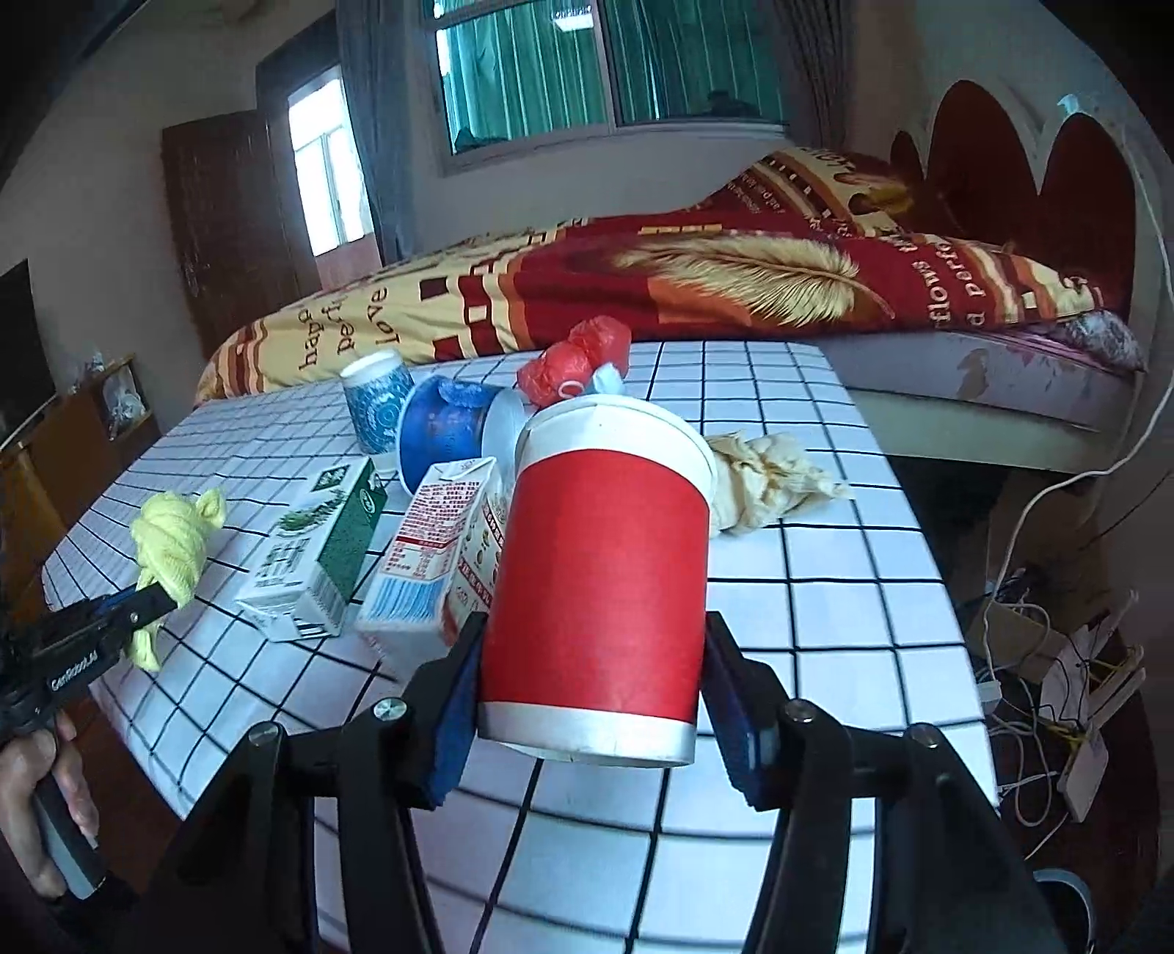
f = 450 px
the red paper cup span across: 5 cm.
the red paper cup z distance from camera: 9 cm.
